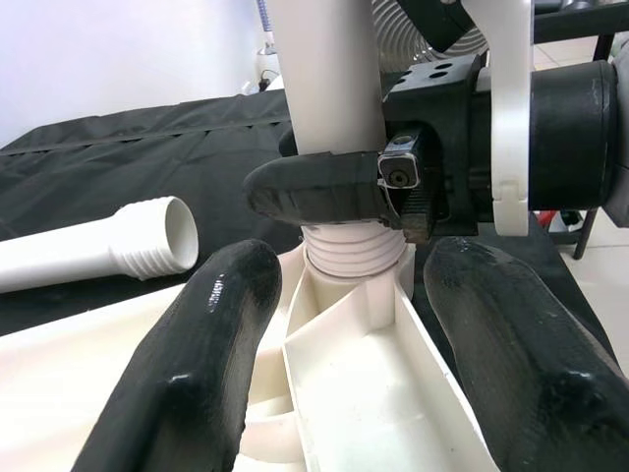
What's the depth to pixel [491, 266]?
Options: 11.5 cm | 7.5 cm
7.5 cm
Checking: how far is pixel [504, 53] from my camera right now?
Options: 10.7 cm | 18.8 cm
10.7 cm
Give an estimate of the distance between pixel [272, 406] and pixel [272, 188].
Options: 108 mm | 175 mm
108 mm
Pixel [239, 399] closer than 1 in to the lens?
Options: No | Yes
No
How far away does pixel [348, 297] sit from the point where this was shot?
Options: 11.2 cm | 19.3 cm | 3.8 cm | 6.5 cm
19.3 cm
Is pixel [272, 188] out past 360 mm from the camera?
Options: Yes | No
No
